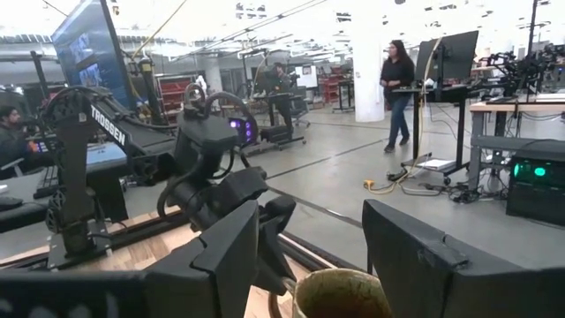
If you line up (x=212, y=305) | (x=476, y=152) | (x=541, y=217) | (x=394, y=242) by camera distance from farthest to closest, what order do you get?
(x=476, y=152) > (x=541, y=217) > (x=394, y=242) > (x=212, y=305)

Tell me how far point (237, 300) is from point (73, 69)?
1.385m

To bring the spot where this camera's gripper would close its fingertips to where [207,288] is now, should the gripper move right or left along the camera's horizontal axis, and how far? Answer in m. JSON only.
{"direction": "left", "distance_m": 0.026}

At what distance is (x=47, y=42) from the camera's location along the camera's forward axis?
4.137 meters

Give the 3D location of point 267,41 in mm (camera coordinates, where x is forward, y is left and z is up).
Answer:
(5243, 281, 2159)

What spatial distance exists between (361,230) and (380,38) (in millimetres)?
3807

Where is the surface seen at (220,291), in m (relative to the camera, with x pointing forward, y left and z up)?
(0.065, 0.014, -0.030)

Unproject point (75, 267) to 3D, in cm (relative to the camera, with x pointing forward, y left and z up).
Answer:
(63.3, 46.4, -24.0)

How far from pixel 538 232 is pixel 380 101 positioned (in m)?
3.501

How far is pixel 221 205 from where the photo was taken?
1.105 ft

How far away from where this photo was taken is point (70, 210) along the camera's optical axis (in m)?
0.609

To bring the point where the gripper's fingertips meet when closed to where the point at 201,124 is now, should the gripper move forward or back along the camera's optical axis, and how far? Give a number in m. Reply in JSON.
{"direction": "forward", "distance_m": 0.237}

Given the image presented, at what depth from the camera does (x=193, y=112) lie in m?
0.348

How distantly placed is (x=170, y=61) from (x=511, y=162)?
4930 mm

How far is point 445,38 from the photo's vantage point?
259.3 centimetres

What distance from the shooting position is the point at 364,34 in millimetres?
4773

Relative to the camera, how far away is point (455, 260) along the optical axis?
61 mm

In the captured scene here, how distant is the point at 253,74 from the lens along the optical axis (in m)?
5.159

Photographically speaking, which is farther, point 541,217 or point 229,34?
point 229,34

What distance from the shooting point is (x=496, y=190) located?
2.396 m

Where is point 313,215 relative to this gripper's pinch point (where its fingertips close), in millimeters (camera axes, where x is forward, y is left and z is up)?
(2283, -244, -442)

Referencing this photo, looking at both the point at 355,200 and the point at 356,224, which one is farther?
the point at 355,200

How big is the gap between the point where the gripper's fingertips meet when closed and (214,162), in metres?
0.259

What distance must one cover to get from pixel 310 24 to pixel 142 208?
168.51 inches

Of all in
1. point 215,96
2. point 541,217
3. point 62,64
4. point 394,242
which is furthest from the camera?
point 541,217

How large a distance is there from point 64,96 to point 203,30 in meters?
5.077

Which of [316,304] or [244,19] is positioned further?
[244,19]
